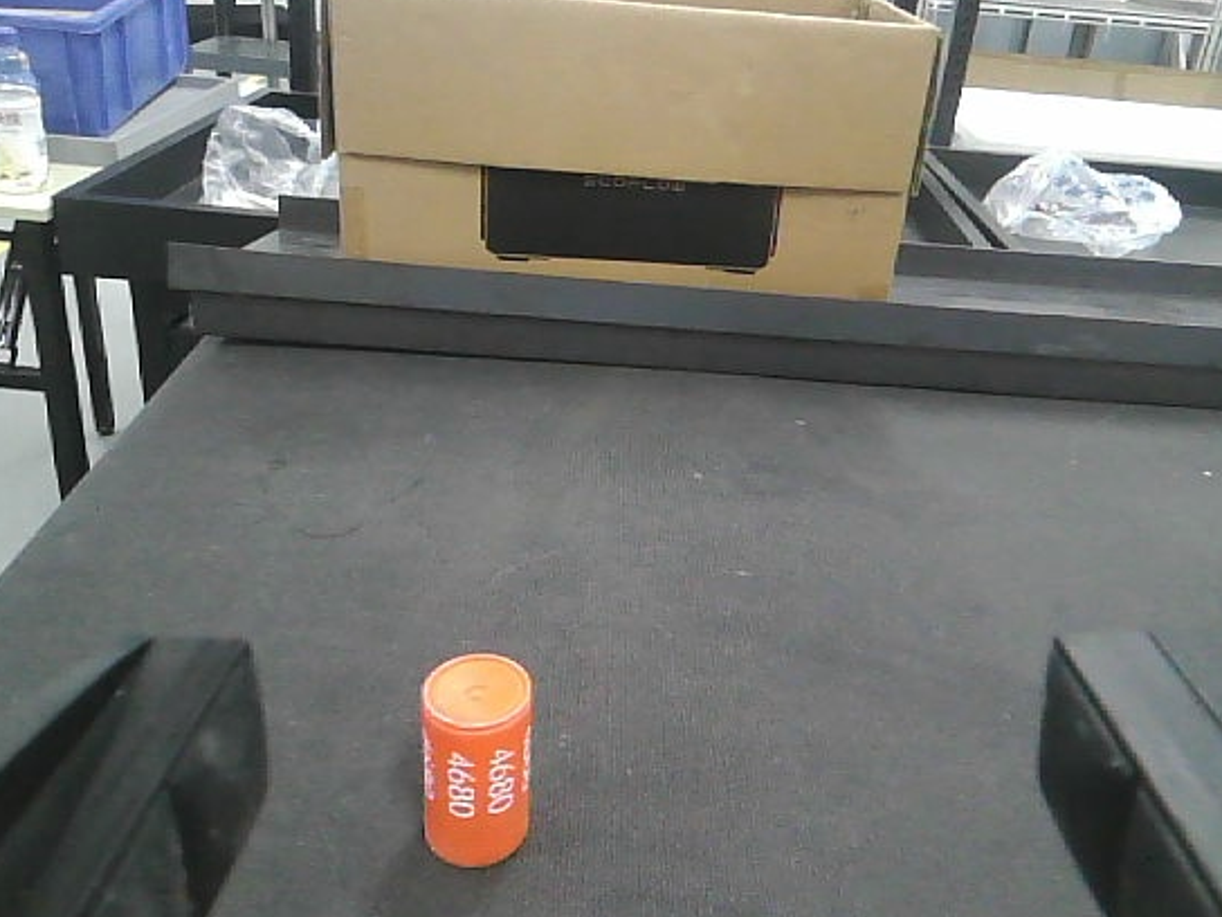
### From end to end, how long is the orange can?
89 mm

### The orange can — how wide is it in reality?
43 mm

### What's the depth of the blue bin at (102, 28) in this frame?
1396 mm

